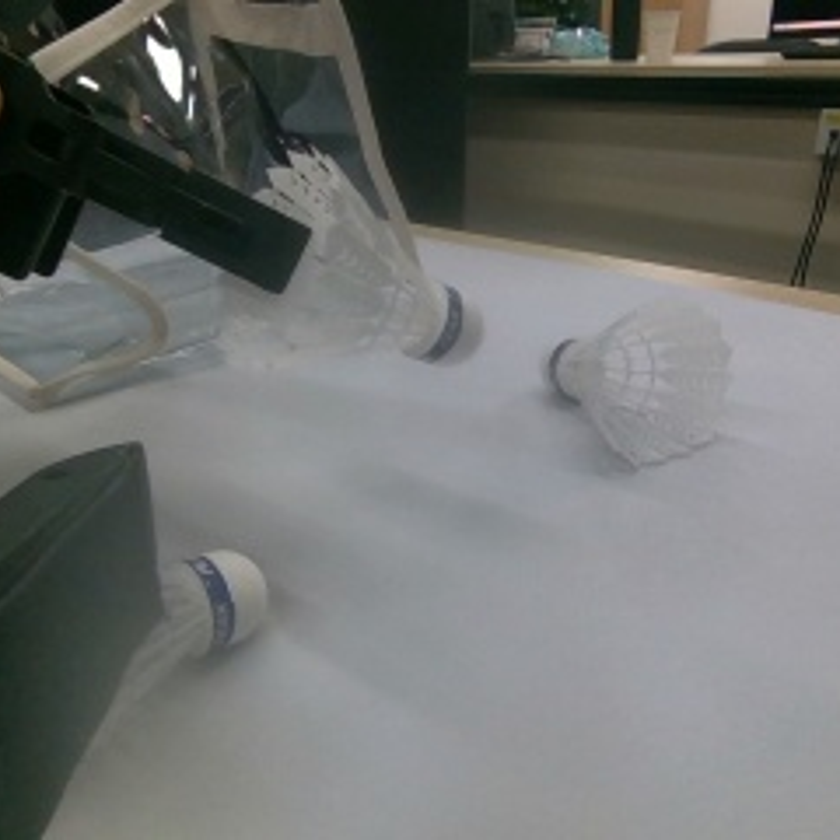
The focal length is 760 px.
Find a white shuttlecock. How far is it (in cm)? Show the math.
Pixel: (659, 358)
Edges: (590, 414), (730, 350)
Apparent size = √((730 − 590)² + (414 − 350)²) = 154 px
True size ≈ 6.3 cm
Depth = focal length × true size / apparent size = 760 × 6.3 / 154 = 31.1 cm
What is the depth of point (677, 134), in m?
1.550
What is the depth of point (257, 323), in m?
0.246
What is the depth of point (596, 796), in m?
0.165
